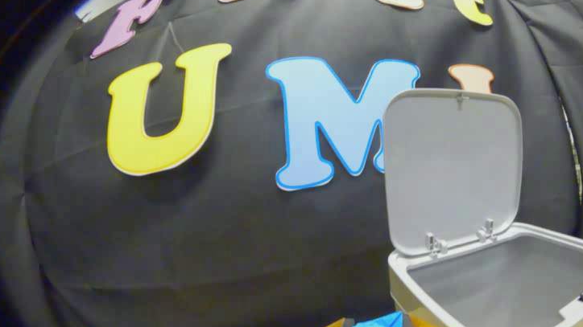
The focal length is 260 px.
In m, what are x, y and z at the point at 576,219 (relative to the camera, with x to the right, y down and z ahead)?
(1.009, 0.179, 0.474)

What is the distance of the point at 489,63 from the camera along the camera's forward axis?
595 millimetres

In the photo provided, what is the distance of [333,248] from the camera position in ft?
1.743

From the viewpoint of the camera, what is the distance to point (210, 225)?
1.732 feet

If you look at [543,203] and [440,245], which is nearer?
[440,245]

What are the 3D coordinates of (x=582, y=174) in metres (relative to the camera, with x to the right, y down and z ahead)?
(0.926, -0.021, 0.436)

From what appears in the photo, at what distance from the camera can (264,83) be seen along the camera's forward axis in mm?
568

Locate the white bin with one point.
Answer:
(511, 296)

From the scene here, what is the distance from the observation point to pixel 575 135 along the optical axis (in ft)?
1.517

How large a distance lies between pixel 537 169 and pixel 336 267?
0.702m

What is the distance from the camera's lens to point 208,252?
1.712ft

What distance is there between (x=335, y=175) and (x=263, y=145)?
0.566ft

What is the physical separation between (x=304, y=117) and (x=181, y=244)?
41.6cm

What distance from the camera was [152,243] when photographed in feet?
1.711

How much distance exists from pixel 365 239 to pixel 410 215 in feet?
0.930

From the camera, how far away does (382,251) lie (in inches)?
21.01

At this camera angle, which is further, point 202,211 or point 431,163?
point 202,211
